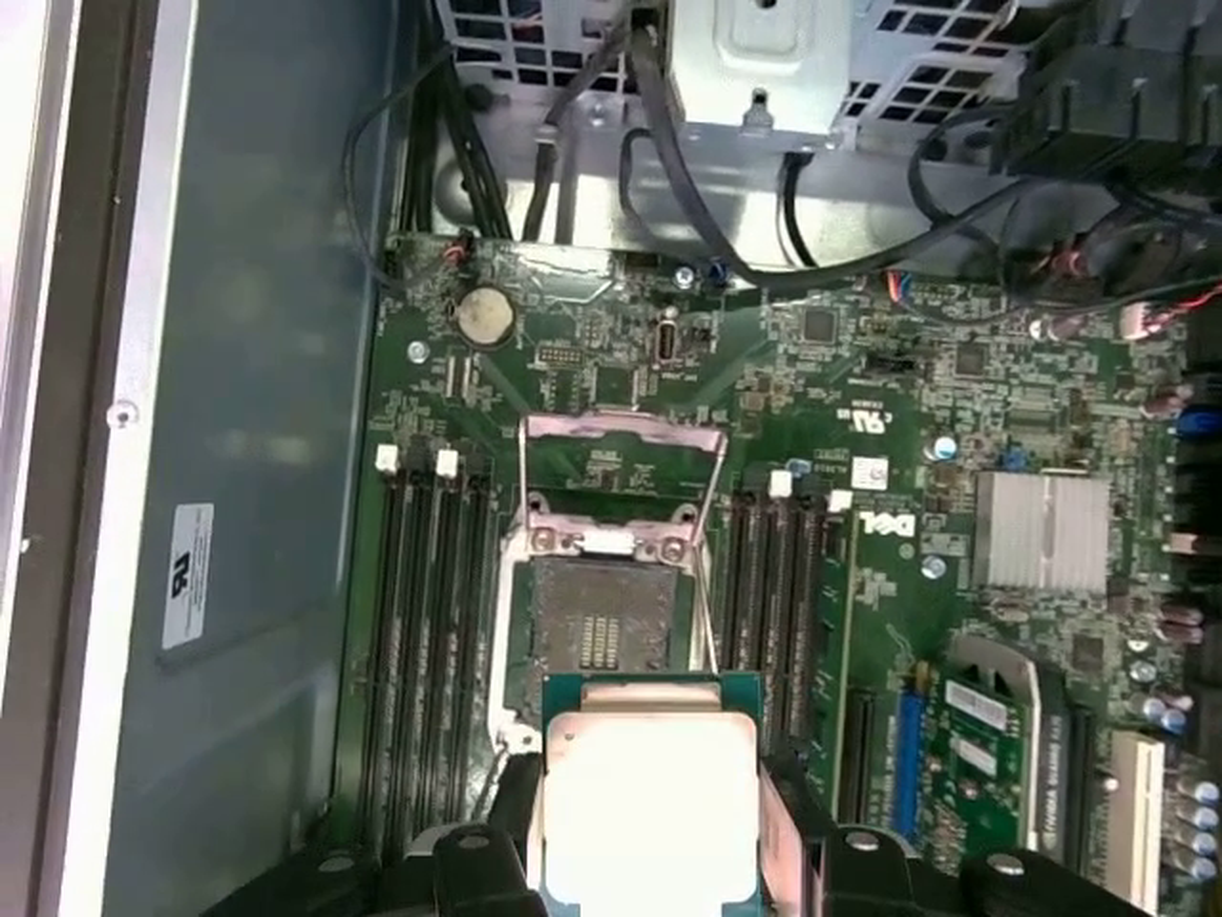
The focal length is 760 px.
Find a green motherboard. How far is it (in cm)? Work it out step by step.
Pixel: (837, 425)
Edge pixels: (353, 542), (1157, 602)
Span in pixels = sqrt((1157 - 353)^2 + (602 - 542)^2) = 806 px
Physical span: about 29.8 cm
Depth = focal length * physical span / span in pixels = 760 * 29.8 / 806 = 28.1 cm
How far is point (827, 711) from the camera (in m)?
0.25
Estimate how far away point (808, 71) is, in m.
0.20
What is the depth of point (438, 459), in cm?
25.7
